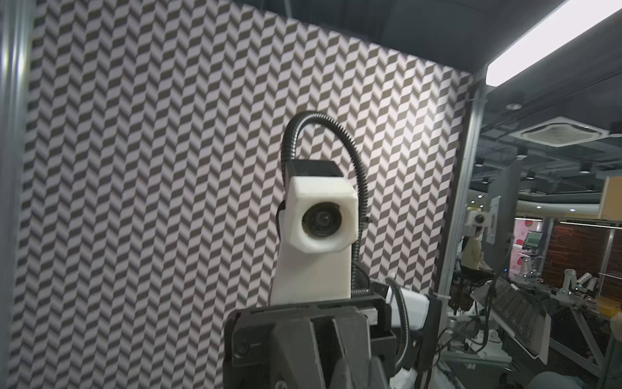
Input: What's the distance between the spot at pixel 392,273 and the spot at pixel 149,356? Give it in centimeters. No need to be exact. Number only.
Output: 63
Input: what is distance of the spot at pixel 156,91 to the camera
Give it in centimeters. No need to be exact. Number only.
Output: 66
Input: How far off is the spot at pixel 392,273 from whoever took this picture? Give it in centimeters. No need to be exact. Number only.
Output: 65
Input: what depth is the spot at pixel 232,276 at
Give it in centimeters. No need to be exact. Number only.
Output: 67
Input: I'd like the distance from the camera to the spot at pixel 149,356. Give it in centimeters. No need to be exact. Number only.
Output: 67
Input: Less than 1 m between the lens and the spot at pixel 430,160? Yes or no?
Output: yes
